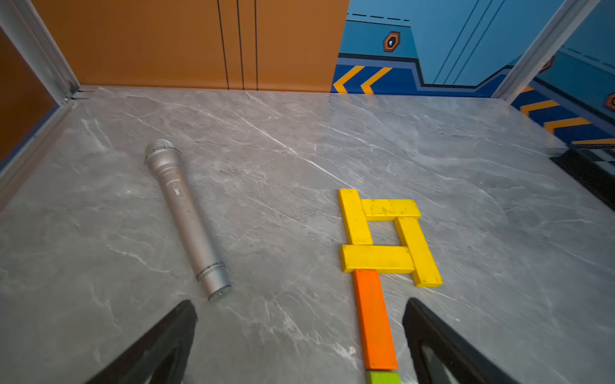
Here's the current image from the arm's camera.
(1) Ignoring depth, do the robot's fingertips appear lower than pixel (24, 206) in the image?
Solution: Yes.
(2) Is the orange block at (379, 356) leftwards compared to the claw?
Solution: no
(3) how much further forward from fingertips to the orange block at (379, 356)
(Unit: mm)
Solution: 57 mm or so.
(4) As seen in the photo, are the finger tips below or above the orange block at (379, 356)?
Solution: The finger tips appear above the orange block at (379, 356) in the photo.
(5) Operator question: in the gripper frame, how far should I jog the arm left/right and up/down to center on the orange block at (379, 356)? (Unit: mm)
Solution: Go 77 mm to the right and 147 mm down.
